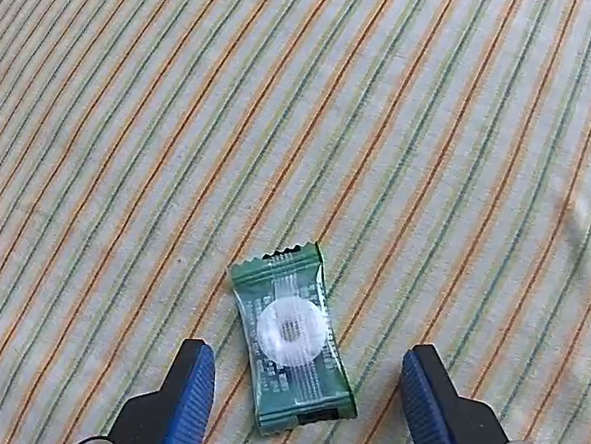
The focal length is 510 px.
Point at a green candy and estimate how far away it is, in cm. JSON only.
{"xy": [291, 337], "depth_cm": 13.1}
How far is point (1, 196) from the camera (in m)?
0.166
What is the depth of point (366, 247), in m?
0.140
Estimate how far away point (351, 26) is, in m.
0.158
